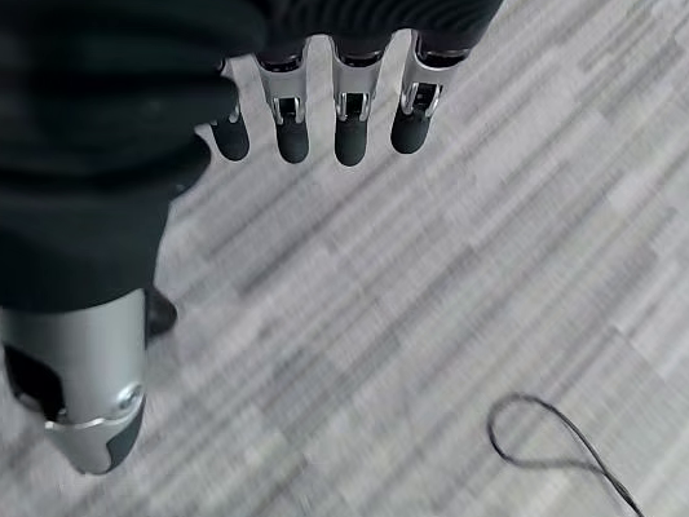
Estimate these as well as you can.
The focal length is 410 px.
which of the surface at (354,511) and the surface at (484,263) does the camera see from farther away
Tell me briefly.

The surface at (484,263) is more distant.

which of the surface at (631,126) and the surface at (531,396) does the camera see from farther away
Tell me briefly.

The surface at (631,126) is more distant.

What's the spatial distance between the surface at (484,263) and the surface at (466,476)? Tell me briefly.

Best guess: 28.0 centimeters.

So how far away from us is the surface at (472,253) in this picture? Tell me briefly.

58.6 centimeters, roughly.

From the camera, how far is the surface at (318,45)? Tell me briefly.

60.3 centimeters or so.

